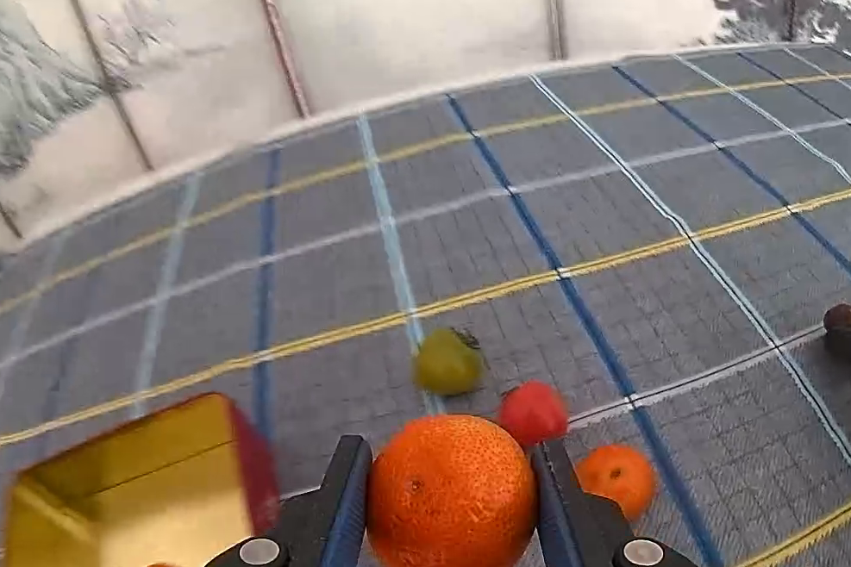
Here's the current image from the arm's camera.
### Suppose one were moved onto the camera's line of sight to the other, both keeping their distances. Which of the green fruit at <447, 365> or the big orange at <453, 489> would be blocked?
The green fruit

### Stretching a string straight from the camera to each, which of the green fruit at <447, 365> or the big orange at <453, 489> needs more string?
The green fruit

